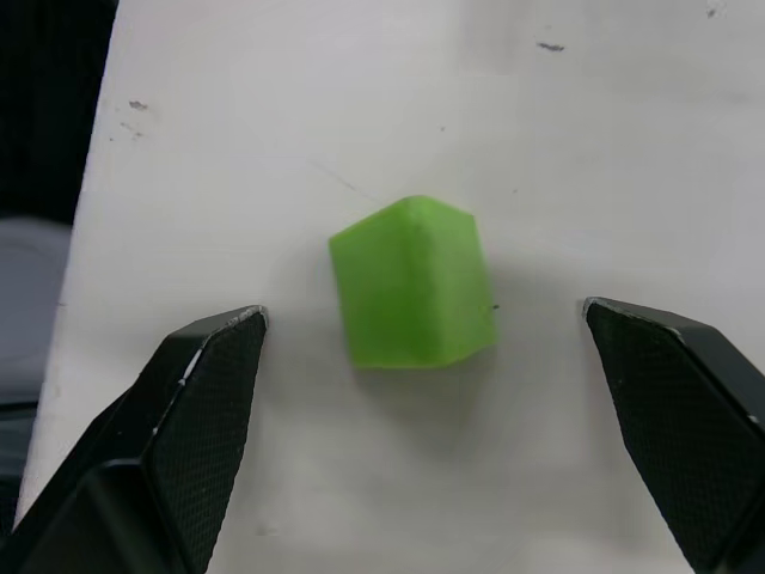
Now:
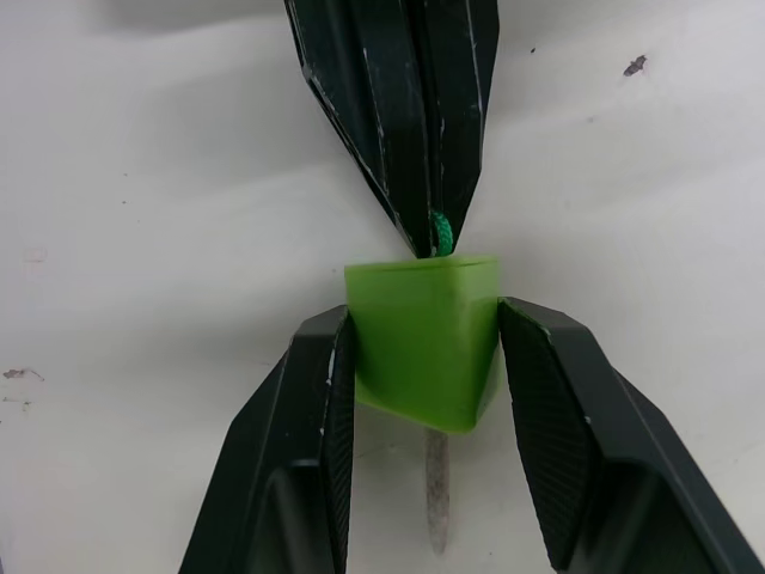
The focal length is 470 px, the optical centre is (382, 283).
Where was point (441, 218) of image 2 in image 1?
moved
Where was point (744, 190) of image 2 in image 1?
out of view
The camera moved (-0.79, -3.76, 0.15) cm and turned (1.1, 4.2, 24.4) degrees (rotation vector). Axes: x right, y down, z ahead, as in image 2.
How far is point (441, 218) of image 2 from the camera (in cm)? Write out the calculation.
In image 1: it moved, so can't triangulate
Estimated depth: about 9.0 cm
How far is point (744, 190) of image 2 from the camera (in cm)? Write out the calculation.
In image 1: out of view, so can't triangulate
Estimated depth: about 10.4 cm
